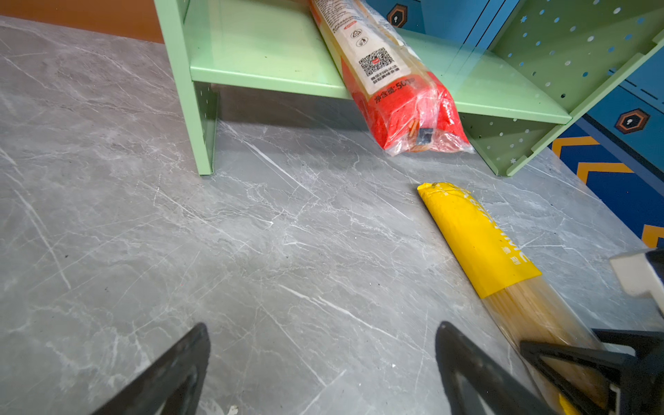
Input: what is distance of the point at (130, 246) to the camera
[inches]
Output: about 8.4in
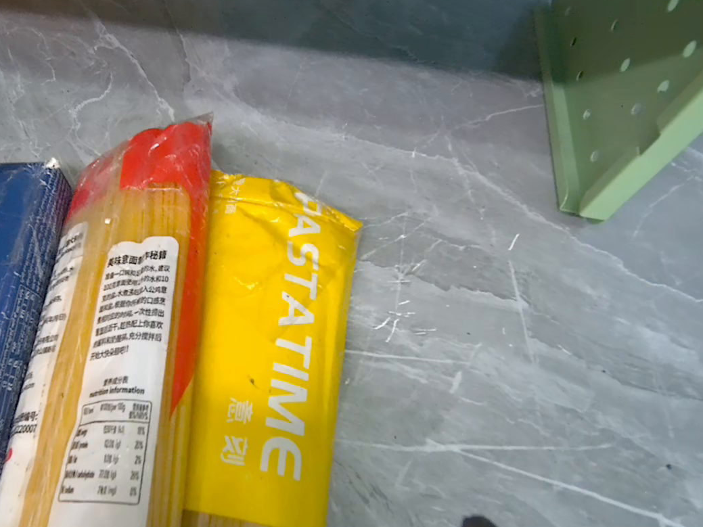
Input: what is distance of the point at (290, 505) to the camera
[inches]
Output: about 6.0in
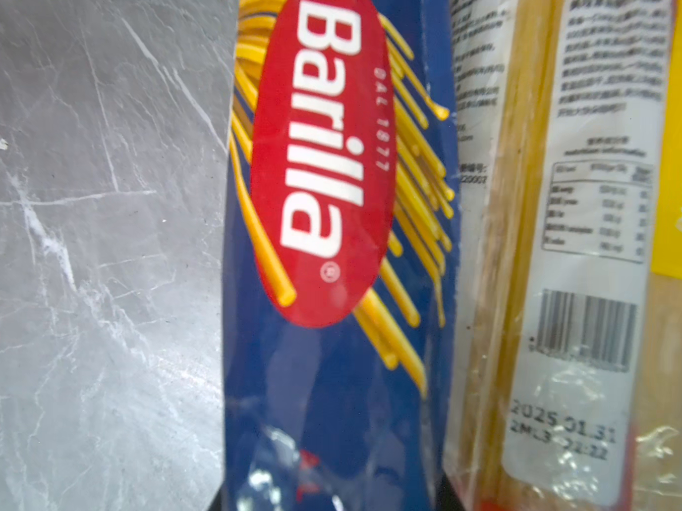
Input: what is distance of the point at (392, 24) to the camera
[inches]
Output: about 3.2in
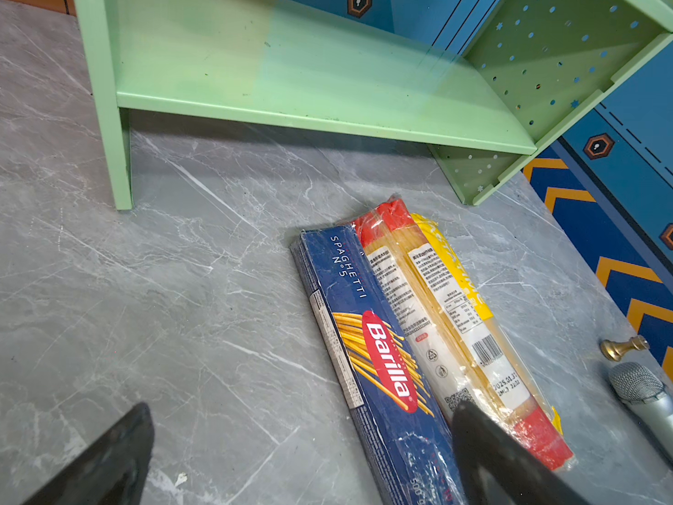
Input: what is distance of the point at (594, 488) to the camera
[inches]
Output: about 14.4in
